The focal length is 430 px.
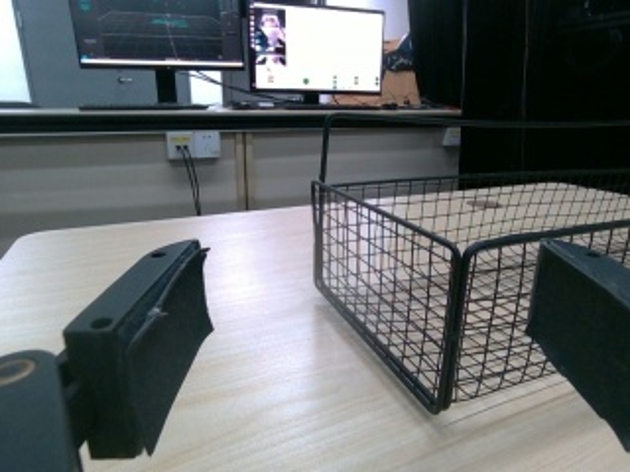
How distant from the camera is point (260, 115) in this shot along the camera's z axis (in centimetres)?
90.2

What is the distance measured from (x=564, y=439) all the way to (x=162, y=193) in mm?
873

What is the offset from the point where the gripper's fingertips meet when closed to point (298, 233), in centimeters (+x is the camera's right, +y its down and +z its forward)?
(-3.0, -1.1, 33.6)

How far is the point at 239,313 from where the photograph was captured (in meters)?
0.29

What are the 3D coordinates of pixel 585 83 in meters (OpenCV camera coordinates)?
(0.627, -0.354, 0.969)

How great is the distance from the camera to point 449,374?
182 mm

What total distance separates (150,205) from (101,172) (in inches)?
4.49

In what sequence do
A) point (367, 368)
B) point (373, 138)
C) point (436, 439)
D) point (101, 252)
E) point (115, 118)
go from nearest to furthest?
1. point (436, 439)
2. point (367, 368)
3. point (101, 252)
4. point (115, 118)
5. point (373, 138)

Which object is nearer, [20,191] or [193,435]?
[193,435]

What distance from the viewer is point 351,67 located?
1.02 m

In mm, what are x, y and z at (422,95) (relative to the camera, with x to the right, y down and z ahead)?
(338, -445, 1340)

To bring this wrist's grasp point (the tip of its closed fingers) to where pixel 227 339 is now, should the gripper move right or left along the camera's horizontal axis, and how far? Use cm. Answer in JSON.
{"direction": "left", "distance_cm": 6.5}

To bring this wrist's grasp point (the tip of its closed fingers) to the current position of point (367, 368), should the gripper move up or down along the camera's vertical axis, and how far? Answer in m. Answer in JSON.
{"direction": "down", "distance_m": 0.065}

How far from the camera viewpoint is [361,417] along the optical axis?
0.20 m

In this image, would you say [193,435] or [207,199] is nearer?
[193,435]

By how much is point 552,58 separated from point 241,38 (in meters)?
0.75

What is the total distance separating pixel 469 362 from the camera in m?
0.23

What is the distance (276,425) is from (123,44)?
0.94 metres

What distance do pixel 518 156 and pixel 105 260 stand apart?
1.04 meters

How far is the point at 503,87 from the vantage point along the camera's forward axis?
45.04 inches

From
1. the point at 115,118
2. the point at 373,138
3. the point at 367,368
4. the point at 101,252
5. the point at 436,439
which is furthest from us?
the point at 373,138

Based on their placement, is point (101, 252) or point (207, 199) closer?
point (101, 252)

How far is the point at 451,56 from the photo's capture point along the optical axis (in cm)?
123.9

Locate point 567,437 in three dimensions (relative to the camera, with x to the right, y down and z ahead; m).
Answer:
(0.110, 0.088, 0.182)

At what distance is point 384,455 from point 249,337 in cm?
11.4

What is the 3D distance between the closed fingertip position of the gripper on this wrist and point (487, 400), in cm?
13.7

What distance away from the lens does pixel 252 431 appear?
0.620ft
